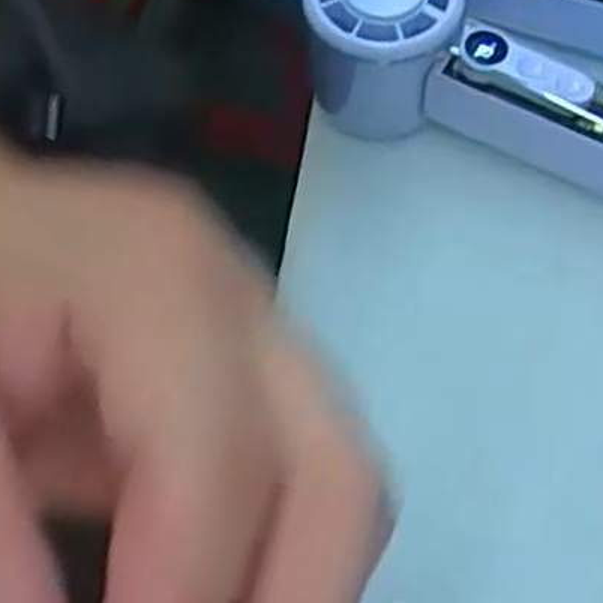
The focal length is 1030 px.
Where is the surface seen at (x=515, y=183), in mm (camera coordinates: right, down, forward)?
(80, -44, 380)

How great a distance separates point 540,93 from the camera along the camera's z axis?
348 millimetres

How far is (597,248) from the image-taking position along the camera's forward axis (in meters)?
0.362

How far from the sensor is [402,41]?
1.140 feet

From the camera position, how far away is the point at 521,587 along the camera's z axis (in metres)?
0.313

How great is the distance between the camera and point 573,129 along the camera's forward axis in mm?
347

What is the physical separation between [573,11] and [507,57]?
53 mm

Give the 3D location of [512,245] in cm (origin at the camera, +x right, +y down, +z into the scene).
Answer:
(7.8, -2.0, 37.4)

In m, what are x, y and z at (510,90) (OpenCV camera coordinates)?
(0.074, -0.074, 0.353)

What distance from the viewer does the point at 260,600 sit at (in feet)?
0.534

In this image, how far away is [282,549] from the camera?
16.4 cm

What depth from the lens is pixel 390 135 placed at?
0.396 metres

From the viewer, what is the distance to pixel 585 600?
0.306m
